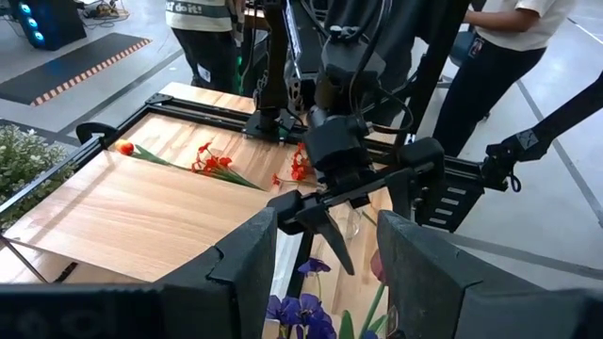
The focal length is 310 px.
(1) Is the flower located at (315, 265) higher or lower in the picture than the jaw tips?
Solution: Lower
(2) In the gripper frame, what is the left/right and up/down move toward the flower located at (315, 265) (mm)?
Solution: Right 1 mm, then down 139 mm
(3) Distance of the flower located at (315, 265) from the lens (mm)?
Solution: About 309 mm
